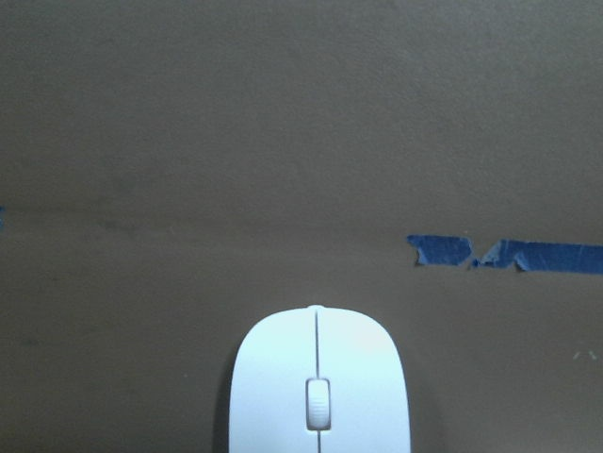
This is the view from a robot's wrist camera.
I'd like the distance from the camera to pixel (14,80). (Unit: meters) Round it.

0.15

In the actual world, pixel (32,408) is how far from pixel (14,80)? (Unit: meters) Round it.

0.12

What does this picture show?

A computer mouse with a scroll wheel sits on a plain, dull brownish-grey surface with some torn pieces of tape stuck to it.

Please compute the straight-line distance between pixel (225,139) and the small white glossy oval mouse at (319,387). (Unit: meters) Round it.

0.09

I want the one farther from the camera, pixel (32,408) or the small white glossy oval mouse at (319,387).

pixel (32,408)

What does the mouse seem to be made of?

Smooth plastic

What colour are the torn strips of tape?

The torn strips of tape are blue.

